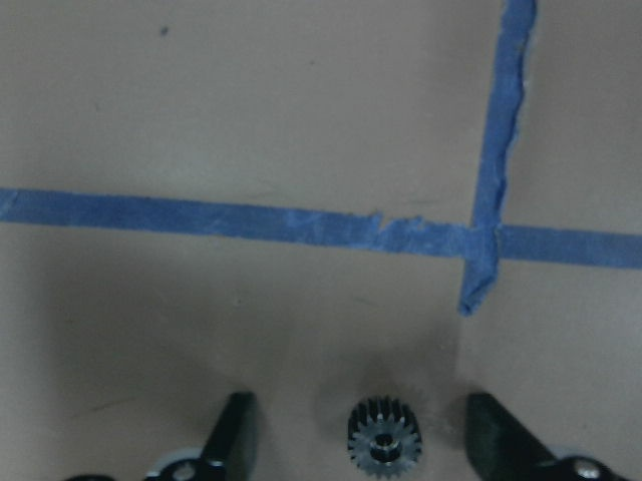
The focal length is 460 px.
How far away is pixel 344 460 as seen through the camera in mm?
148

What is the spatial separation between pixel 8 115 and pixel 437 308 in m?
0.135

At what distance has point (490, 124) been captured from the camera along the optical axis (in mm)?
127

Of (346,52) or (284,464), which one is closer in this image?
(346,52)

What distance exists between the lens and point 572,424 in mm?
144

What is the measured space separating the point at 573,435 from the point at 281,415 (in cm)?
9.2

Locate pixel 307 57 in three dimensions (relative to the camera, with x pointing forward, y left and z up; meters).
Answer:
(0.125, 0.005, 0.049)

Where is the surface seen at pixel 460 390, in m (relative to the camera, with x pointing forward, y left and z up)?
(0.142, -0.042, -0.046)

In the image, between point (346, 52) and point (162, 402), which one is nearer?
point (346, 52)

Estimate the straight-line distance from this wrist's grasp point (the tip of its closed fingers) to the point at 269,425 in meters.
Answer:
0.033

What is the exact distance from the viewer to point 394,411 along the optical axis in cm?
14.0

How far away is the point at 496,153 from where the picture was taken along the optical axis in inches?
5.05

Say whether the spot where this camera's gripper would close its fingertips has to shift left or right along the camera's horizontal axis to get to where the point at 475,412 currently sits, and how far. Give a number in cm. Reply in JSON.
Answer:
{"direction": "right", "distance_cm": 3.3}

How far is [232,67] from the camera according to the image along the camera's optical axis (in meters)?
0.126

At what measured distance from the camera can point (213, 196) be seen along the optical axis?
13.3 centimetres

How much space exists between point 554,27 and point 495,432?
10.9cm

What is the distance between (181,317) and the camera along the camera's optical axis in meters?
0.140

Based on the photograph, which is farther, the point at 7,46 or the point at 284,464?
the point at 284,464

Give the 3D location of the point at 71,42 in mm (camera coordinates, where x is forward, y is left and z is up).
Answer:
(126, 69, 54)

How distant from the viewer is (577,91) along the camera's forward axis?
0.125 metres

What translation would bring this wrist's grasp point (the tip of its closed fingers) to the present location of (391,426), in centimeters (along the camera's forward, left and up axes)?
(-2.4, -0.8, 0.3)

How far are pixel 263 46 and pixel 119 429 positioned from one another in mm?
126

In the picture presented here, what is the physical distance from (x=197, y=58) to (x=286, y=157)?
36mm

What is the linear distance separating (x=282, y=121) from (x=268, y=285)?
1.86 inches
